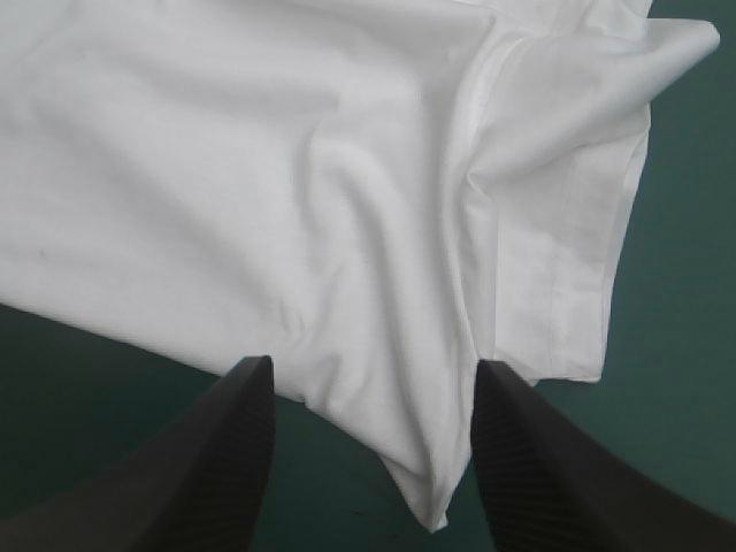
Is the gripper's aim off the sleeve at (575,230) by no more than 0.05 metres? no
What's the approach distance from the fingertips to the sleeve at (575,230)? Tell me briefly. Close to 0.158 metres.
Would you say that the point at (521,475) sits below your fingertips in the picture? Yes.
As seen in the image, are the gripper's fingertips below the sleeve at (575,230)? Yes.
